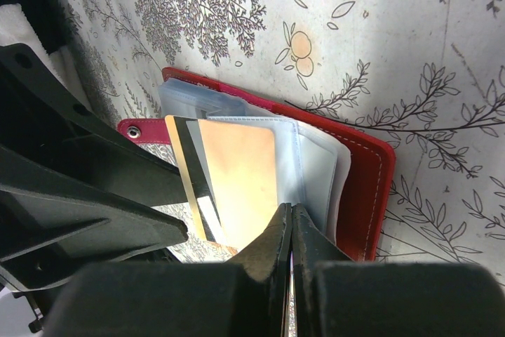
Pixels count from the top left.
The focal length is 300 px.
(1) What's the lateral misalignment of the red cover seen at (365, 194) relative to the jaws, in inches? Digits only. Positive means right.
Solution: +1.1
